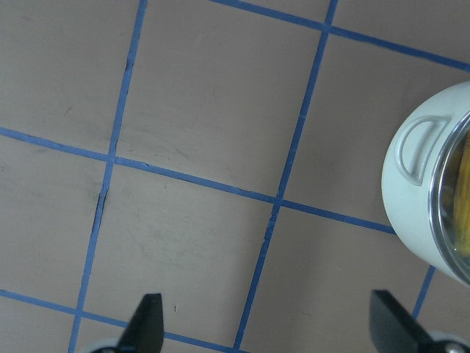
**Please tell me how far I should go up or down in the gripper's frame to center on the lid.**
11mm up

**left or right of the gripper, the lid?**
right

**Camera-to-lid range?**
about 417mm

